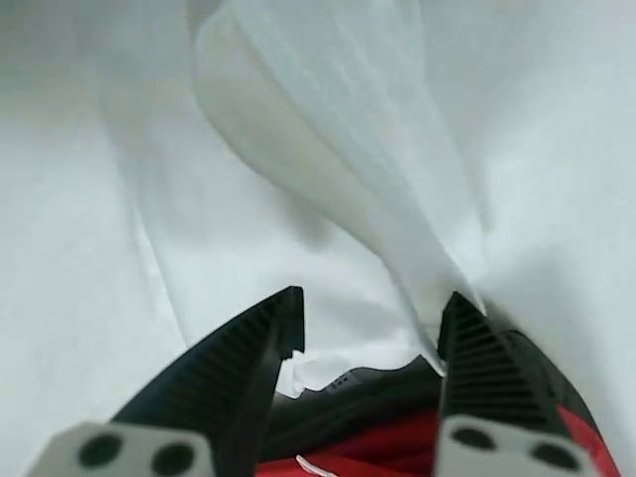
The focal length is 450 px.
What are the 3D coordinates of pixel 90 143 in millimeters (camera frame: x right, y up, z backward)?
(-81, 32, -153)

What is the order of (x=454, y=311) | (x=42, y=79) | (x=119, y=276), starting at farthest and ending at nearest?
(x=119, y=276), (x=42, y=79), (x=454, y=311)

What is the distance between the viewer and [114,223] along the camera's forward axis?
0.166 meters

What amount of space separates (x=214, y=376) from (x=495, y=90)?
11.7 centimetres

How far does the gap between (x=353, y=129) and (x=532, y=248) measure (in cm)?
8.1

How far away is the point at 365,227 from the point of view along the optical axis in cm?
15.0

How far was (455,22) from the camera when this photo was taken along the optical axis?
0.133 m

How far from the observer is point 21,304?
0.183 m

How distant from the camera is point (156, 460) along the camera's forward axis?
71mm

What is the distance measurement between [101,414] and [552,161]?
0.218 metres

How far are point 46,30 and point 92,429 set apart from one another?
0.125 m

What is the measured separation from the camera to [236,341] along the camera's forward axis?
0.107m

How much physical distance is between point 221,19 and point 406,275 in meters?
0.099

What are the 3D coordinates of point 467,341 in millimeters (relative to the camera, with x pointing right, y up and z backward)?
(33, -24, -107)

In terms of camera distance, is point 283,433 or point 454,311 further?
point 283,433

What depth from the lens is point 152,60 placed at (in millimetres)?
141

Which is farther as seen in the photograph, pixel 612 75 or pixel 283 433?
pixel 283 433

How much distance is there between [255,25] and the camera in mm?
129

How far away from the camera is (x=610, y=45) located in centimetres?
13.4

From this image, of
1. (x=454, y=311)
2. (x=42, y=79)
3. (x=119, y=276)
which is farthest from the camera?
(x=119, y=276)

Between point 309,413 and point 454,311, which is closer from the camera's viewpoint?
point 454,311

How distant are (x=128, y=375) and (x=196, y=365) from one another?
0.396 ft

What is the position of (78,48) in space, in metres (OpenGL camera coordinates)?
(-0.078, 0.060, -0.140)
